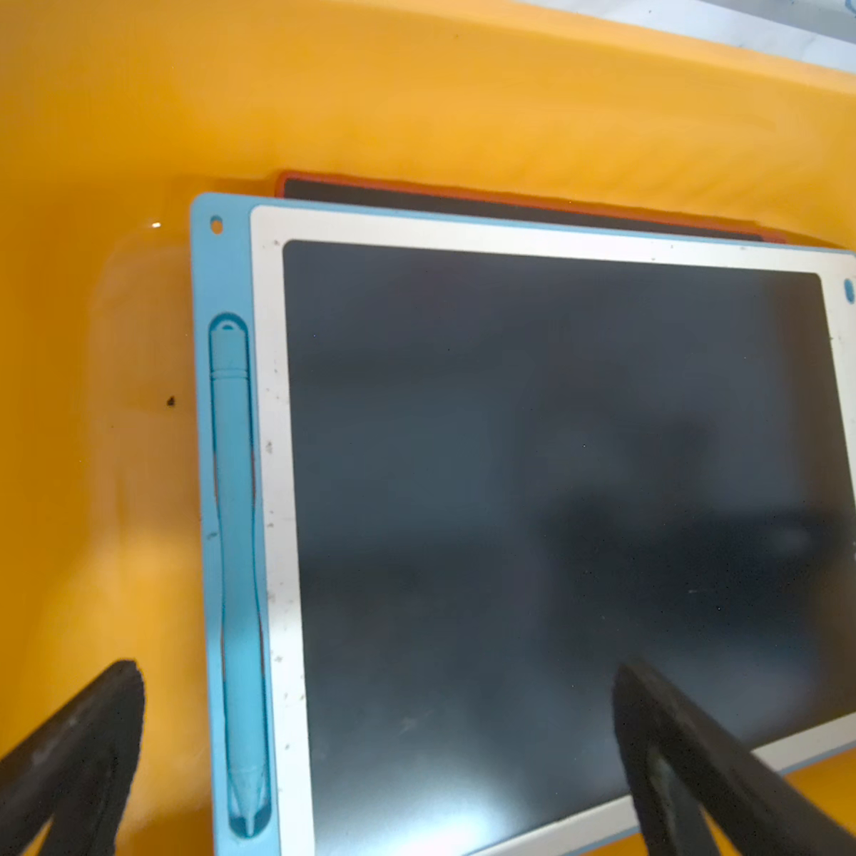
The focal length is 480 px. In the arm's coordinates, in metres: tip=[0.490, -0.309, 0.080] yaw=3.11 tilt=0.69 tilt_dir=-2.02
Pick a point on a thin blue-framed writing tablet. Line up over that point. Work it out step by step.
Thin blue-framed writing tablet: at (556, 519)
Where the gripper would land: (339, 637)
Error right in the picture ~ 0.071 m
Error up in the picture ~ 0.028 m
Picture right, in the arm's axes = (cos(yaw), sin(yaw)) = (cos(3.11), sin(3.11)) = (-1.000, 0.032)
Picture up, in the arm's axes = (-sin(yaw), cos(yaw)) = (-0.032, -1.000)
Move = error right * picture right + error up * picture up = 0.071 * (-1.000, 0.032) + 0.028 * (-0.032, -1.000) = (-0.072, -0.026) m
Target = tip + move = (0.490, -0.309) + (-0.072, -0.026) = (0.418, -0.335) m
Distance to move = sqrt((-0.072)**2 + (-0.026)**2) = 0.077 m
Lined up before the move (within 0.02 m)? 0.077 >= 0.02, so no
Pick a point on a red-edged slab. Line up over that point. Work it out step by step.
Red-edged slab: at (518, 202)
Where the gripper would land: (339, 637)
Error right in the picture ~ 0.067 m
Error up in the picture ~ 0.135 m
Picture right, in the arm's axes = (cos(yaw), sin(yaw)) = (cos(3.11), sin(3.11)) = (-1.000, 0.032)
Picture up, in the arm's axes = (-sin(yaw), cos(yaw)) = (-0.032, -1.000)
Move = error right * picture right + error up * picture up = 0.067 * (-1.000, 0.032) + 0.135 * (-0.032, -1.000) = (-0.071, -0.133) m
Target = tip + move = (0.490, -0.309) + (-0.071, -0.133) = (0.419, -0.442) m
Distance to move = sqrt((-0.071)**2 + (-0.133)**2) = 0.151 m
Lined up before the move (within 0.02 m)? 0.151 >= 0.02, so no
